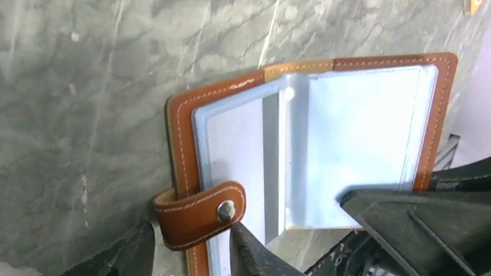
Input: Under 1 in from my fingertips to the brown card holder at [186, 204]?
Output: yes
